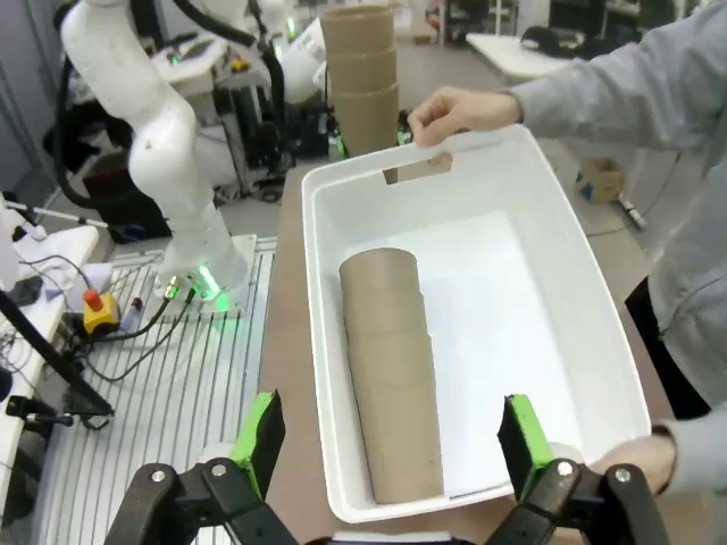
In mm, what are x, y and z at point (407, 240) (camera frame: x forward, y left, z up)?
(493, -53, 52)

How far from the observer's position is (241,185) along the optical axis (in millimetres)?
2388

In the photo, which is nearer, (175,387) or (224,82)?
(175,387)

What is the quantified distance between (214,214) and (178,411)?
387 mm

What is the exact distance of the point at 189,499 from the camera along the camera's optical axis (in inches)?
3.33

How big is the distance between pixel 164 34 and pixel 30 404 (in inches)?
175.00

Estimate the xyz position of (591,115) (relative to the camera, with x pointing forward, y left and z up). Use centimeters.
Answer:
(37.8, -24.9, 18.4)

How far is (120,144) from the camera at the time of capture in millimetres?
2542

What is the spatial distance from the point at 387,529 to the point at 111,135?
309.6 cm

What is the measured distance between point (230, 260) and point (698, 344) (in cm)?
87.5

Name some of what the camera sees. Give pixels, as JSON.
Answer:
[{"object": "basket", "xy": [314, 227]}]

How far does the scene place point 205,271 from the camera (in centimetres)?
82.0

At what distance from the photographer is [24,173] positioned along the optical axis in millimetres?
2476

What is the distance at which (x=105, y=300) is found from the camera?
2.684ft

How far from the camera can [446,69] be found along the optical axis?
3.615 m

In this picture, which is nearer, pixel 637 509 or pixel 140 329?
pixel 637 509

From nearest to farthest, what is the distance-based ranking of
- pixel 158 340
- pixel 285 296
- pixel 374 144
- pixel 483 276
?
1. pixel 483 276
2. pixel 374 144
3. pixel 285 296
4. pixel 158 340

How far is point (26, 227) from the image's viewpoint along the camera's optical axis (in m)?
0.869
